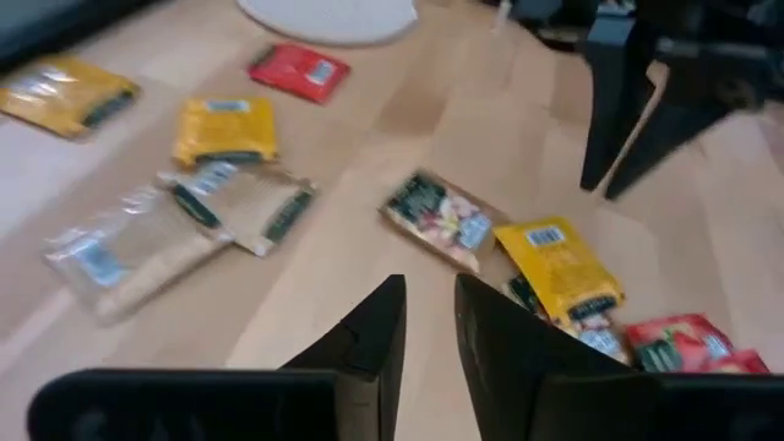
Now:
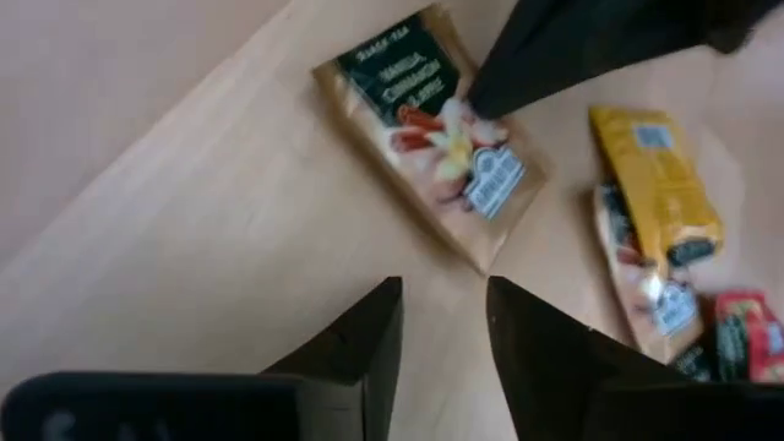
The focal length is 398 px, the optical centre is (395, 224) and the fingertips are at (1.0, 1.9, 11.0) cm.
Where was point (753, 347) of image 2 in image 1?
[686, 358]
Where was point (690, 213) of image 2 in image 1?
[586, 282]
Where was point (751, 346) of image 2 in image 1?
[683, 357]
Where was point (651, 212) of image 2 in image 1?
[548, 289]
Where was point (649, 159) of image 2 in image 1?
[543, 253]
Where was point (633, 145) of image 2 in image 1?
[528, 246]
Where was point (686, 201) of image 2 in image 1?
[582, 270]
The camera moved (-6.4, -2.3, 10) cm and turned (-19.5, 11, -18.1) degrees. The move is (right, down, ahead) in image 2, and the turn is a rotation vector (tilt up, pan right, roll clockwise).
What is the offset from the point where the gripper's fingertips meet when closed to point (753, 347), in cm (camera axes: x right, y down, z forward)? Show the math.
Match in image 1: (686, 358)
Lens distortion: small
With the camera's turn undone = (686, 358) rotated by (19.5, -11, 18.1) degrees = (541, 272)
Parallax in x = 541 - 753 = -212 px
Pixels from centre = 541 - 395 = 146 px
Depth = (focal length * move right - pixels from centre * move ahead) / parallax = (398 * (-6.4) - 146 * 10) / (-212) = (-2547.2 - 1460) / (-212) = -4007.2 / (-212) = 18.9 cm
Right of the camera ~ 17.2 cm
Down from the camera ~ 5.9 cm
Offset = (right, down, depth) - fingertips = (17.2, 5.9, 18.9) - (1.0, 1.9, 11.0) = (16.2, 4.0, 7.9) cm
Between the fingers? no
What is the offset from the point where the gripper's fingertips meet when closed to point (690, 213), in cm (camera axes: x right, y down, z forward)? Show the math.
Match in image 1: (586, 282)
Lens distortion: small
With the camera's turn undone = (586, 282) rotated by (19.5, -11, 18.1) degrees = (493, 189)
Parallax in x = 493 - 690 = -197 px
Pixels from centre = 493 - 395 = 98 px
Depth = (focal length * move right - pixels from centre * move ahead) / parallax = (398 * (-6.4) - 98 * 10) / (-197) = (-2547.2 - 980) / (-197) = -3527.2 / (-197) = 17.9 cm
Right of the camera = (x - centre x) * depth / focal length = (690 - 395) * 17.9 / 398 = 13.3 cm
Down from the camera = (y - centre y) * depth / focal length = (213 - 224) * 17.9 / 398 = -0.5 cm
Offset = (right, down, depth) - fingertips = (13.3, -0.5, 17.9) - (1.0, 1.9, 11.0) = (12.3, -2.4, 6.9) cm
Between the fingers? no
